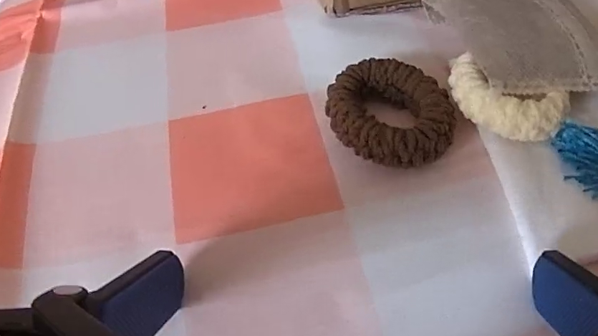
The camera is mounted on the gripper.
In a horizontally flipped copy of this image, which side of the brown scrunchie near column 390, row 80 would the cream scrunchie near column 509, row 116 be on, right or left? Left
Suppose the frame were flipped horizontally; would the cream scrunchie near column 509, row 116 then be leftward of the brown scrunchie near column 390, row 80? Yes
